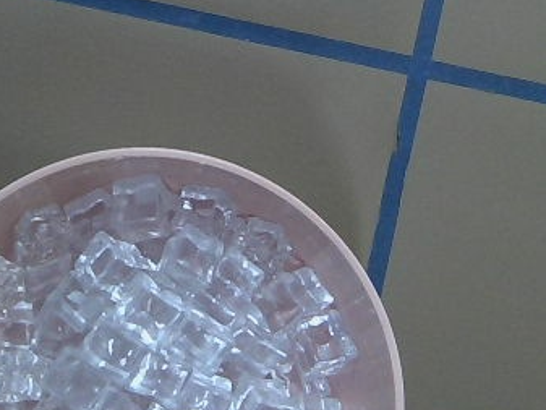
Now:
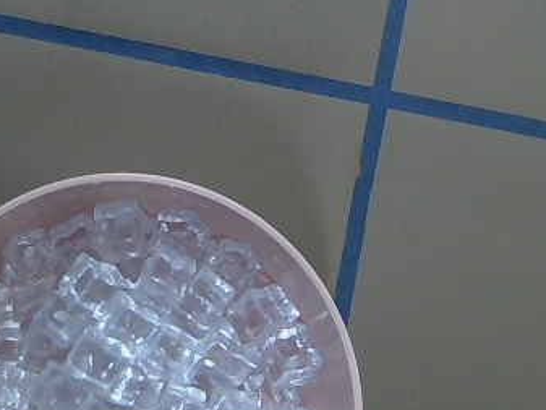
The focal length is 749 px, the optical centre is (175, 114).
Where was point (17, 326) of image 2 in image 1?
[29, 308]
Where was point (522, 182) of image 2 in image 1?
out of view
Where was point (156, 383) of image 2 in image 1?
[178, 371]
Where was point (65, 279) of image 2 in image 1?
[82, 259]
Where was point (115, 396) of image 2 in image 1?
[135, 384]
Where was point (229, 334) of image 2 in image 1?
[257, 320]
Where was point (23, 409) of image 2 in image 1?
[36, 396]
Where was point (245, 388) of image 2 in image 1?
[272, 376]
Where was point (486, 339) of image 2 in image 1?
[525, 325]
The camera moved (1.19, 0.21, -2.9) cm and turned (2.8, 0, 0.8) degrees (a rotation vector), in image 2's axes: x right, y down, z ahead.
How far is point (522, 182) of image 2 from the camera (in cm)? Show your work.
Match in image 1: out of view, so can't triangulate
Estimated depth ≈ 41.7 cm
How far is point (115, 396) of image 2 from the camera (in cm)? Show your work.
Match in image 1: (135, 384)
Lens distortion: small
With the camera's turn undone = (135, 384) rotated by (-2.8, 0, -0.8) degrees = (138, 427)
Parallax in y = 427 - 396 = 31 px
Pixels from centre = 427 - 114 = 313 px
Depth = (focal length * move down - pixels from centre * move ahead) / parallax = (749 * 0.21 - 313 * (-2.9)) / 31 = (157.29 - (-907.7)) / 31 = 1064.99 / 31 = 34.4 cm
